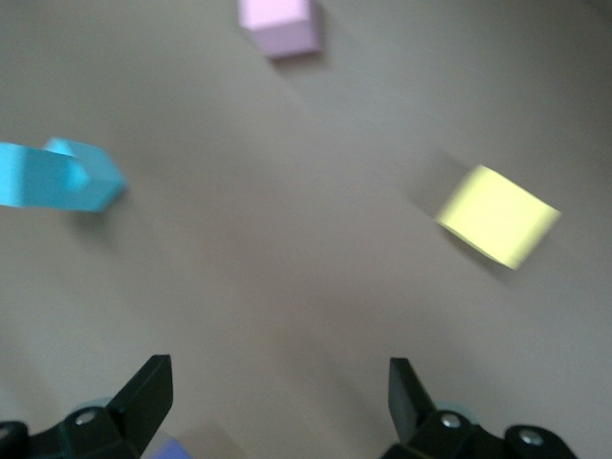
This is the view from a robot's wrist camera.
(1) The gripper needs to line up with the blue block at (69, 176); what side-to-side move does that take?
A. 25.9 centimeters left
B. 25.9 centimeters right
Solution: A. 25.9 centimeters left
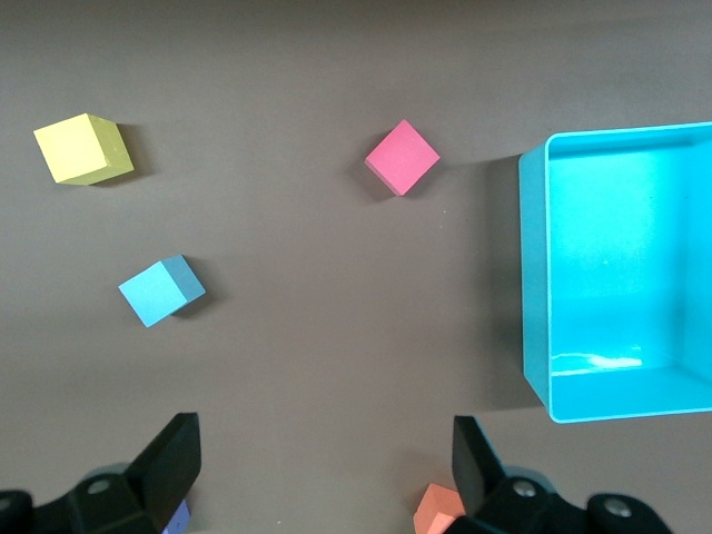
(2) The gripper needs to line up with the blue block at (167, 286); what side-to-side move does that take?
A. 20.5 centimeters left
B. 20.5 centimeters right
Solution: A. 20.5 centimeters left
